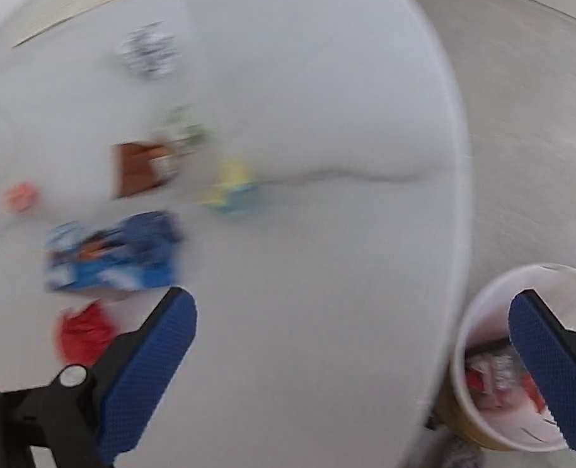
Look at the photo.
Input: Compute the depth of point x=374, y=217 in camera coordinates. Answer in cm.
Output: That's 27.3 cm.
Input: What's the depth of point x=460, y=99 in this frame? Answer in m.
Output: 1.192 m from the camera.
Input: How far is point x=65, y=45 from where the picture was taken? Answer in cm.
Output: 48.0 cm from the camera.
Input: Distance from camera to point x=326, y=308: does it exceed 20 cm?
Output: Yes
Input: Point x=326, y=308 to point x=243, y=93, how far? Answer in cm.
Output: Just about 21.4 cm.
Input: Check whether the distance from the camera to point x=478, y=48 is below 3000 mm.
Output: Yes
